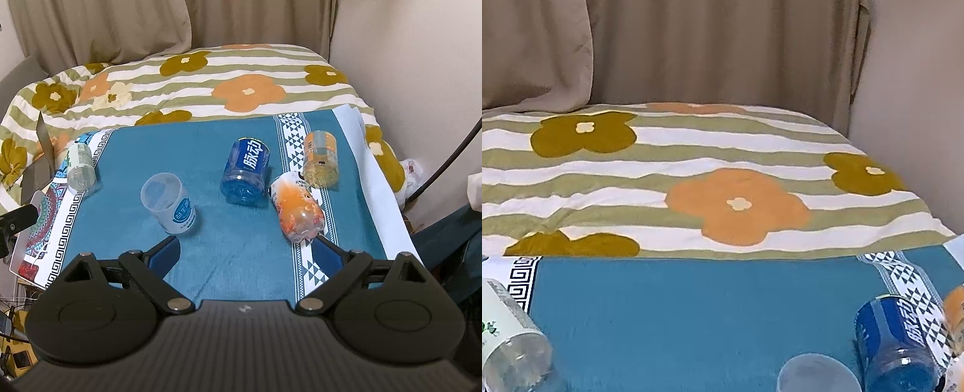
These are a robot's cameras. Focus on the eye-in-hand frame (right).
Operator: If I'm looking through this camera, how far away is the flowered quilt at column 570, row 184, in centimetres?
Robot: It's roughly 98 centimetres from the lens.
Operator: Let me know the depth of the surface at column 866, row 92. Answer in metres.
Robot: Depth: 1.54 metres.
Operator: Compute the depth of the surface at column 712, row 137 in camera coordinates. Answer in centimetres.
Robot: Approximately 123 centimetres.
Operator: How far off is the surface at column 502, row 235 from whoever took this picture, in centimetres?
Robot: It's 82 centimetres away.
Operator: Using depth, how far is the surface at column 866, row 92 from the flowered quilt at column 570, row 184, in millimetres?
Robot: ~1037 millimetres
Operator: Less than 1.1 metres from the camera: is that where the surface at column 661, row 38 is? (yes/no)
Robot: no
